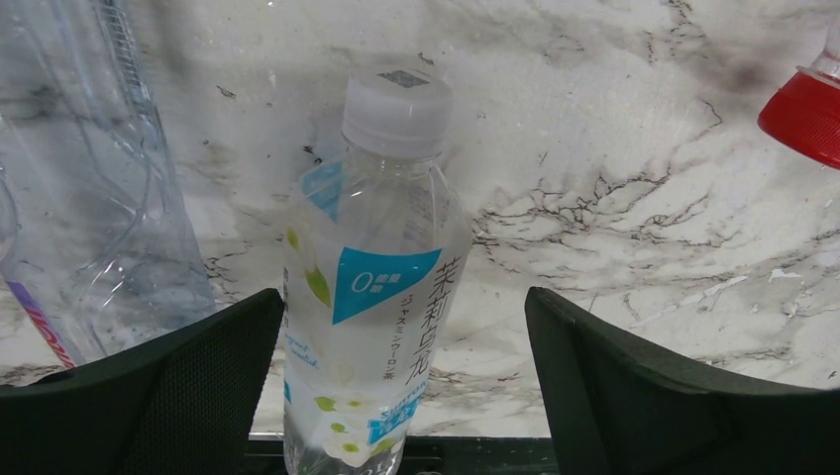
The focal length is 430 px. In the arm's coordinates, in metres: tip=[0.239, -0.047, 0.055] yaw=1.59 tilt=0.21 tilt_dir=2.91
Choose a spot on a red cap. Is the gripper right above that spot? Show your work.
Red cap: pixel (800, 114)
Spot straight below the gripper: (403, 296)
Error right in the image ≈ 0.118 m
Error up in the image ≈ 0.060 m
Image right, in the arm's axes = (cos(yaw), sin(yaw)) = (cos(1.59), sin(1.59)) = (-0.019, 1.000)
Image up, in the arm's axes = (-sin(yaw), cos(yaw)) = (-1.000, -0.019)
Move = error right × image right + error up × image up = 0.118 × (-0.019, 1.000) + 0.060 × (-1.000, -0.019) = (-0.062, 0.117) m
Goal = tip + move = (0.239, -0.047) + (-0.062, 0.117) = (0.177, 0.070) m
Length of the move = √((-0.062)² + 0.117²) = 0.132 m
Lined up (within 0.02 m)? 0.132 ≥ 0.02, so no
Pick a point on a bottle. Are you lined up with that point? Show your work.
Bottle: pixel (377, 241)
Spot straight below the gripper: (403, 296)
Error right in the image ≈ -0.006 m
Error up in the image ≈ 0.032 m
Image right, in the arm's axes = (cos(yaw), sin(yaw)) = (cos(1.59), sin(1.59)) = (-0.019, 1.000)
Image up, in the arm's axes = (-sin(yaw), cos(yaw)) = (-1.000, -0.019)
Move = error right × image right + error up × image up = -0.006 × (-0.019, 1.000) + 0.032 × (-1.000, -0.019) = (-0.032, -0.007) m
Goal = tip + move = (0.239, -0.047) + (-0.032, -0.007) = (0.207, -0.054) m
Length of the move = √((-0.032)² + (-0.007)²) = 0.033 m
Lined up (within 0.02 m)? 0.033 ≥ 0.02, so no
